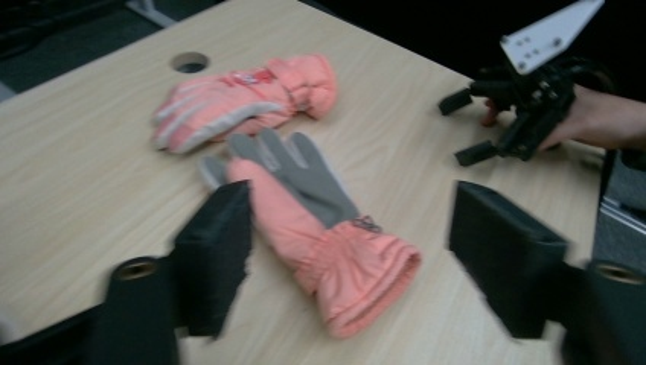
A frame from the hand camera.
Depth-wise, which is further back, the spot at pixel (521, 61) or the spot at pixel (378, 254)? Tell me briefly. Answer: The spot at pixel (521, 61), I'd say.
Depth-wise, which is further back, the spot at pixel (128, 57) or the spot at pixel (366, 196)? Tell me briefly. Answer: The spot at pixel (128, 57), I'd say.
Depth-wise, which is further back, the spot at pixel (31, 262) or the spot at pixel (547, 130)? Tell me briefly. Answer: The spot at pixel (547, 130), I'd say.
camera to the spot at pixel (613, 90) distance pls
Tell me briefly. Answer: Looks like 36.1 centimetres.
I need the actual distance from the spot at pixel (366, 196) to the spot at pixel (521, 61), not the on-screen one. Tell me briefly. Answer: About 20.1 centimetres apart.
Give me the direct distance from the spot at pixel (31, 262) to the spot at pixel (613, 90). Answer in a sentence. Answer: My estimate is 58.3 centimetres.
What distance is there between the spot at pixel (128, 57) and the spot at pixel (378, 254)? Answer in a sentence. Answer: My estimate is 40.5 centimetres.
